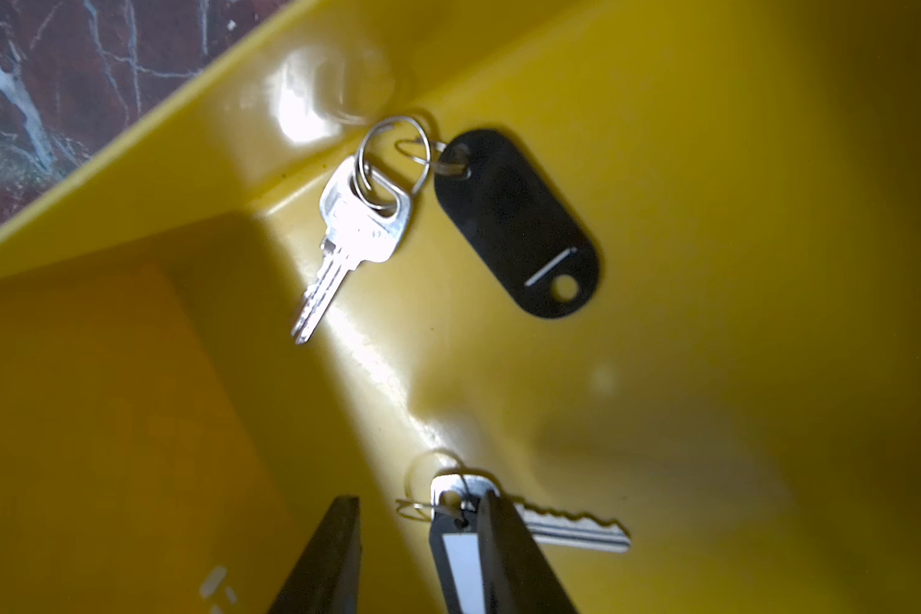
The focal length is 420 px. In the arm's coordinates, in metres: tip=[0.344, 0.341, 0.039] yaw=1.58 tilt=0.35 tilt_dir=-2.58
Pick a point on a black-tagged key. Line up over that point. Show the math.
Black-tagged key: at (500, 202)
Where the gripper would land: (437, 449)
Offset right in the picture ≈ 0.016 m
Offset up in the picture ≈ 0.066 m
Picture right, in the arm's axes = (cos(yaw), sin(yaw)) = (cos(1.58), sin(1.58)) = (-0.009, 1.000)
Picture up, in the arm's axes = (-sin(yaw), cos(yaw)) = (-1.000, -0.009)
Move = offset right × picture right + offset up × picture up = 0.016 × (-0.009, 1.000) + 0.066 × (-1.000, -0.009) = (-0.066, 0.015) m
Goal = tip + move = (0.344, 0.341) + (-0.066, 0.015) = (0.278, 0.356) m
Distance to move = √((-0.066)² + 0.015²) = 0.068 m
Lined up already (within 0.02 m)? 0.068 ≥ 0.02, so no
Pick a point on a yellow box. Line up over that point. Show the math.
Yellow box: at (750, 76)
Where the gripper would land: (437, 449)
Offset right in the picture ≈ 0.067 m
Offset up in the picture ≈ 0.090 m
Picture right, in the arm's axes = (cos(yaw), sin(yaw)) = (cos(1.58), sin(1.58)) = (-0.009, 1.000)
Picture up, in the arm's axes = (-sin(yaw), cos(yaw)) = (-1.000, -0.009)
Move = offset right × picture right + offset up × picture up = 0.067 × (-0.009, 1.000) + 0.090 × (-1.000, -0.009) = (-0.091, 0.066) m
Goal = tip + move = (0.344, 0.341) + (-0.091, 0.066) = (0.253, 0.407) m
Distance to move = √((-0.091)² + 0.066²) = 0.112 m
Lined up already (within 0.02 m)? 0.112 ≥ 0.02, so no
